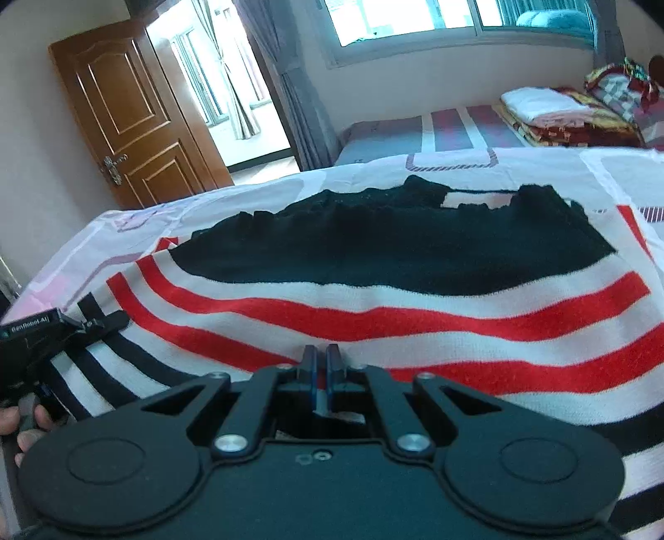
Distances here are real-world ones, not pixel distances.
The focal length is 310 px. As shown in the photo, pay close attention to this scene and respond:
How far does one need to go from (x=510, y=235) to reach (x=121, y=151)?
1978mm

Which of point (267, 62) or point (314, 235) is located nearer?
point (314, 235)

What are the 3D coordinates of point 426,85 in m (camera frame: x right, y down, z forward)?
(0.541, -1.084, 1.376)

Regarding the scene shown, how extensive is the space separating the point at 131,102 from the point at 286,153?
6.061 ft

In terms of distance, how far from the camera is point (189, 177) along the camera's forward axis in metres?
1.886

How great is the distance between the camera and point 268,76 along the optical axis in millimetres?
1457

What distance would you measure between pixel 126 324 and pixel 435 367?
221mm

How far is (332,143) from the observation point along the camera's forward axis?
1654 mm

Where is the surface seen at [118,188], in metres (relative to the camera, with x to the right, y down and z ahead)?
(-1.254, -0.564, 1.470)

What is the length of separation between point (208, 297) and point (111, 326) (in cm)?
11.1

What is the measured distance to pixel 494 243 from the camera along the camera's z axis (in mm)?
161

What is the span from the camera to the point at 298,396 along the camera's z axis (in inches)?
3.54

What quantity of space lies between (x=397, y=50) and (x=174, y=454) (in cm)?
183.7

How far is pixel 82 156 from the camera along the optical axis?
1251 millimetres

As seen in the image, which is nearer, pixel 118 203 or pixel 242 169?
pixel 118 203

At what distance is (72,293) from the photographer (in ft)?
1.295

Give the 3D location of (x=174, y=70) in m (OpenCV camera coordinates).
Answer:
(-1.116, -1.538, 1.633)

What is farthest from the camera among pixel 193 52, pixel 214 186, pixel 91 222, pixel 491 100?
pixel 193 52

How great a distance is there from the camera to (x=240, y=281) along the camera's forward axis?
0.200 m

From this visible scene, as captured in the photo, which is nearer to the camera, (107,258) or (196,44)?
(107,258)

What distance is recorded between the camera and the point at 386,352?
0.126 m

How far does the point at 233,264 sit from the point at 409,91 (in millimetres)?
1677

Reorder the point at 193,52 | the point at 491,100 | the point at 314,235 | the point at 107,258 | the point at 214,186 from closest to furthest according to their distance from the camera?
1. the point at 314,235
2. the point at 107,258
3. the point at 491,100
4. the point at 214,186
5. the point at 193,52
